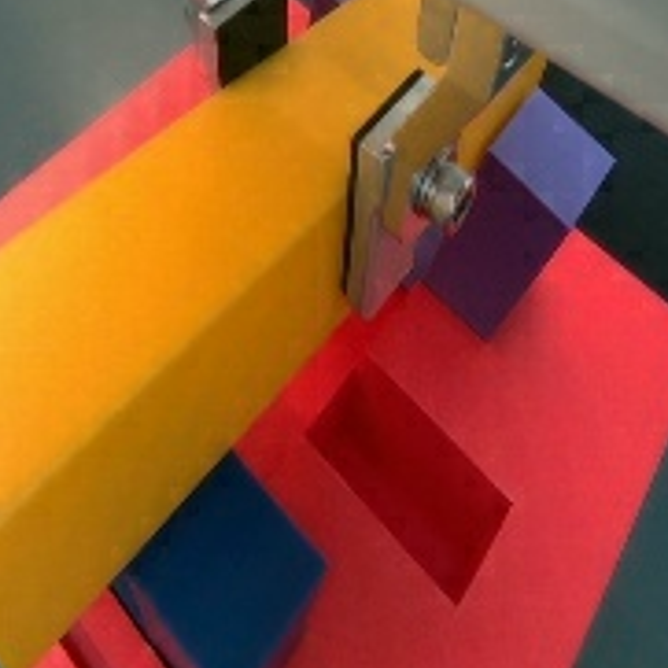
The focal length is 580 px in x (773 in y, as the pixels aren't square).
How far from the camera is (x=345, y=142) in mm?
124

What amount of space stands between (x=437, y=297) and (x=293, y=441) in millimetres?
71

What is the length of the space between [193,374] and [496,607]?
0.402 feet

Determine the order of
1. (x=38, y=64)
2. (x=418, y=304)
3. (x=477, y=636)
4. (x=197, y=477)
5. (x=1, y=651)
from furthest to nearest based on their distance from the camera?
(x=38, y=64), (x=418, y=304), (x=477, y=636), (x=197, y=477), (x=1, y=651)

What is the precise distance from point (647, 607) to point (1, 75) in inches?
14.87

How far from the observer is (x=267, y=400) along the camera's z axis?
0.13 metres

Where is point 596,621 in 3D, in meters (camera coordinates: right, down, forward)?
(0.104, 0.086, 0.239)

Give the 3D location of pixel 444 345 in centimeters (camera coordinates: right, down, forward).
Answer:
(4.0, 0.3, 21.5)

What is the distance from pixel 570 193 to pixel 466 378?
0.194 ft

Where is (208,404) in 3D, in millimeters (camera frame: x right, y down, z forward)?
(-24, 10, 107)

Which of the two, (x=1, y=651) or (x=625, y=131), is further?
(x=625, y=131)

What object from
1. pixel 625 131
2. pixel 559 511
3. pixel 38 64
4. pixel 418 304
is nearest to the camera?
pixel 559 511

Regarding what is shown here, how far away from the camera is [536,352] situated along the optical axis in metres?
0.22

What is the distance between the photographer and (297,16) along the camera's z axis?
0.28m

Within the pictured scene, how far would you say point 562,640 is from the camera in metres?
0.18

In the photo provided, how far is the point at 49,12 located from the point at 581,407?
33.7cm

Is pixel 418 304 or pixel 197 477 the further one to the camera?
pixel 418 304

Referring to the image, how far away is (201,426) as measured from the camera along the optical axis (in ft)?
0.35

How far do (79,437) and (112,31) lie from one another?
0.32 m

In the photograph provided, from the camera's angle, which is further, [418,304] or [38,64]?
[38,64]

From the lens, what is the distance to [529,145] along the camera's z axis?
7.10 inches

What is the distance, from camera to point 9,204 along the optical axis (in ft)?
0.69

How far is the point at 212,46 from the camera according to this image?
0.12 meters
